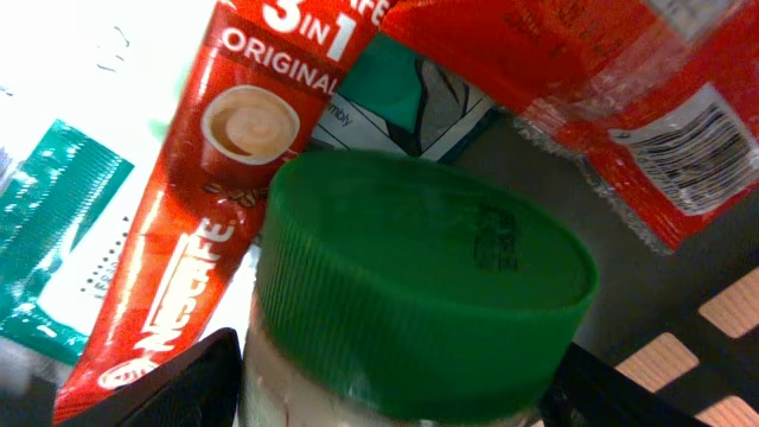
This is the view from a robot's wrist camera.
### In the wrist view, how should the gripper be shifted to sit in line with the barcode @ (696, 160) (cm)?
right by 7.7 centimeters, then up by 4.3 centimeters

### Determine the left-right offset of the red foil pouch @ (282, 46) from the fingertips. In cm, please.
left by 1.8 centimeters

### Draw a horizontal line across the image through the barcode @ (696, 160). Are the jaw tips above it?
no

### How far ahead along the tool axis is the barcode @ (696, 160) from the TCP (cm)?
1.8 centimeters

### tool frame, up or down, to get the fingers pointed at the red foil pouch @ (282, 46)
up

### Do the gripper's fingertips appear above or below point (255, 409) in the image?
above

